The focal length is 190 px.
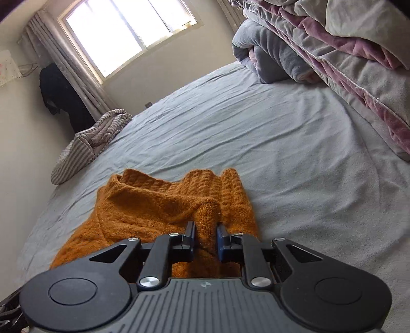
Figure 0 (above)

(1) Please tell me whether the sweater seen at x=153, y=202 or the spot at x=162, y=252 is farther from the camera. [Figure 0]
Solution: sweater seen at x=153, y=202
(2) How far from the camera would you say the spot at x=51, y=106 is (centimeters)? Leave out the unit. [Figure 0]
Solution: 151.8
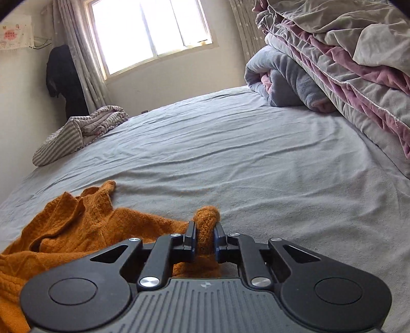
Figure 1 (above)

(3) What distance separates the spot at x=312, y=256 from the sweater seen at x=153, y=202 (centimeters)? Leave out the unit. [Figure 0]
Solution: 15.4
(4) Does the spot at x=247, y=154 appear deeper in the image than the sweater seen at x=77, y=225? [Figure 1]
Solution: yes
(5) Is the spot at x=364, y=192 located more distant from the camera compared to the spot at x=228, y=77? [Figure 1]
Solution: no
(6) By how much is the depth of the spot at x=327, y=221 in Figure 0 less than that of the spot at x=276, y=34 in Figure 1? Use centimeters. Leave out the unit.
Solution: 28.5
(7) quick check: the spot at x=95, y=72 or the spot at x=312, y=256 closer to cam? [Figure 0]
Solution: spot at x=312, y=256
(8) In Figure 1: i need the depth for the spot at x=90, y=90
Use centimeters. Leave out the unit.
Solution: 162.5
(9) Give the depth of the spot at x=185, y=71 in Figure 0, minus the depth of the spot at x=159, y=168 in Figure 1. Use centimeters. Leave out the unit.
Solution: 148.3
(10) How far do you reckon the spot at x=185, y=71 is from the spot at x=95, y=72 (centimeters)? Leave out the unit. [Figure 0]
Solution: 114.2
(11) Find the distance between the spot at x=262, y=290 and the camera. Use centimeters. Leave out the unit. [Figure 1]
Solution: 5.3
